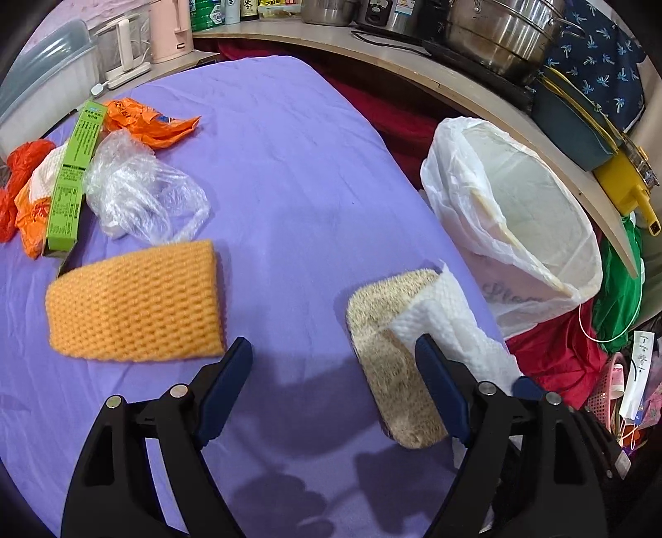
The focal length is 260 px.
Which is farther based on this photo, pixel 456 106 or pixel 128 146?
pixel 456 106

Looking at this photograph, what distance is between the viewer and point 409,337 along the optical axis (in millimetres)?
124

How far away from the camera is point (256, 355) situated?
12.1 centimetres

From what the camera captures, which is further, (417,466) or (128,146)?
(128,146)

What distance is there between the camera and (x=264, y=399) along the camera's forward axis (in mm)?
111

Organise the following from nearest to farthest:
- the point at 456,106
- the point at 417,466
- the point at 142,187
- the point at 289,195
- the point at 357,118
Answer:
the point at 417,466 < the point at 142,187 < the point at 289,195 < the point at 357,118 < the point at 456,106

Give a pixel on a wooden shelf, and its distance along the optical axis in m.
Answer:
(414, 62), 0.346 m

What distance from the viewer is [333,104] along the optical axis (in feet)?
0.863

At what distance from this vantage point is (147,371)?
0.104 metres

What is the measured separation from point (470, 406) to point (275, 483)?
3.87 inches

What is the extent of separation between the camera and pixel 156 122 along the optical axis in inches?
6.24

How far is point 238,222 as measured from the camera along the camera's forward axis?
15.9 centimetres

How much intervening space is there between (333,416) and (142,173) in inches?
7.44

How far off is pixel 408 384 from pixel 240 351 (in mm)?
86

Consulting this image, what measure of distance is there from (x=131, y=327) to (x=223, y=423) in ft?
0.246

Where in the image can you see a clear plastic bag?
(137,195)

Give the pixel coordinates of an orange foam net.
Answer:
(137, 304)

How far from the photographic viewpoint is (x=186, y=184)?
0.144m

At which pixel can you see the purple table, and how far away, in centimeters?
(290, 166), 19.3 centimeters

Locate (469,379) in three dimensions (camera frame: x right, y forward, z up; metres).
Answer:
(0.050, 0.077, -0.040)

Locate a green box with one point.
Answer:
(75, 178)

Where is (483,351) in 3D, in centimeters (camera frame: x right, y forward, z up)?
(7.5, 10.6, -4.1)
